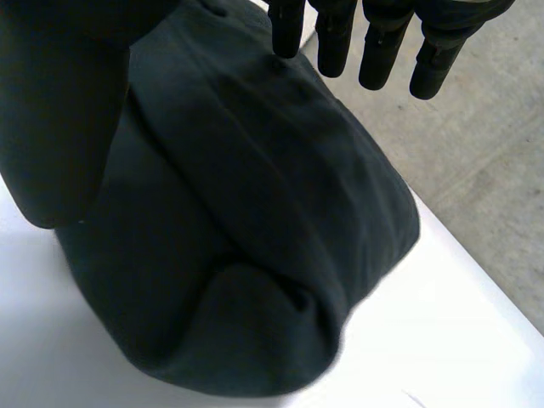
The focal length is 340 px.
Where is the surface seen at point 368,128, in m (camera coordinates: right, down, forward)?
(0.236, -0.172, 0.795)

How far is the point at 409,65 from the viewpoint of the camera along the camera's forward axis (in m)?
0.746

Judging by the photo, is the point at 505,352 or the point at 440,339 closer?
the point at 440,339

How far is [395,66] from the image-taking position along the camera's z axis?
76.6 centimetres

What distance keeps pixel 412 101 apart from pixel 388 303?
1.993 feet

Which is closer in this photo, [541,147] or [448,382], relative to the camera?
[448,382]

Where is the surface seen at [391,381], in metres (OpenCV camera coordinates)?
(0.069, 0.102, 0.188)

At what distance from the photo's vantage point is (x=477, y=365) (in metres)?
0.275

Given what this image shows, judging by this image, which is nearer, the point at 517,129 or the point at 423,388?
the point at 423,388

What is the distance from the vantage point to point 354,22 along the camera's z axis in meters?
0.855

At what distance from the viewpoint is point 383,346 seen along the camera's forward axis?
8.19 inches

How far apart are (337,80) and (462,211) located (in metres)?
0.448

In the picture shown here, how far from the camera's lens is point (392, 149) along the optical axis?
2.466 ft

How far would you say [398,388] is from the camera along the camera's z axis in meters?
0.187

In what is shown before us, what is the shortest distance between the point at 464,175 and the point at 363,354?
0.580 metres

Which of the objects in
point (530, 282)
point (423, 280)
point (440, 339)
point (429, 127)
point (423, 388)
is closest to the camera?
point (423, 388)

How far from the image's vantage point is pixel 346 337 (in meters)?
0.191

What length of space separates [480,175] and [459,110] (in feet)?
0.456

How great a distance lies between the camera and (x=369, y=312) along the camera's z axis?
225mm

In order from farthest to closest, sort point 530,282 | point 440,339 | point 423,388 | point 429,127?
point 429,127 → point 530,282 → point 440,339 → point 423,388

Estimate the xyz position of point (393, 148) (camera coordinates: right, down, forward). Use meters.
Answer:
(0.278, -0.119, 0.750)

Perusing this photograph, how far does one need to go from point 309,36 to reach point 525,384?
2.939 feet

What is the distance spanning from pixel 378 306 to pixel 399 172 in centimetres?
55.5
